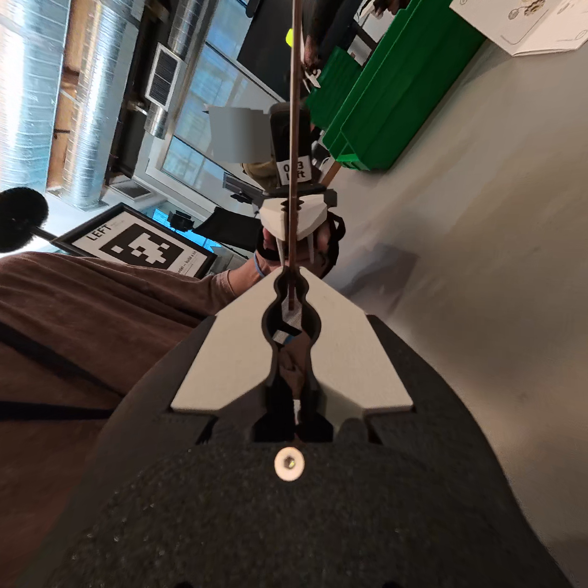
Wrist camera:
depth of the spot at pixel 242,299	10.4 centimeters
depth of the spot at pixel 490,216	18.6 centimeters
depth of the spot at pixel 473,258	18.2 centimeters
